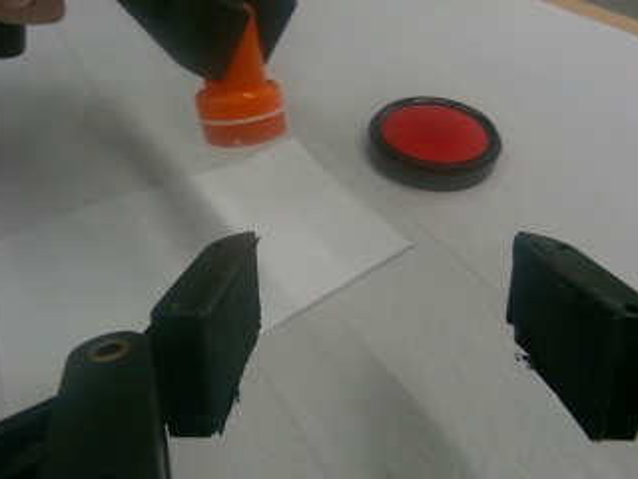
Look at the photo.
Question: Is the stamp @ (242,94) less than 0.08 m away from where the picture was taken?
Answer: Nope.

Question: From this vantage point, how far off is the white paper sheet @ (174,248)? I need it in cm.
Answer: 18.7 cm.

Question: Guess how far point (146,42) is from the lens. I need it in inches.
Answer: 12.6 in.

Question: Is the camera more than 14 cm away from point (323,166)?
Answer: Yep.

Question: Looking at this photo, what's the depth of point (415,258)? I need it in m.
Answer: 0.180 m.

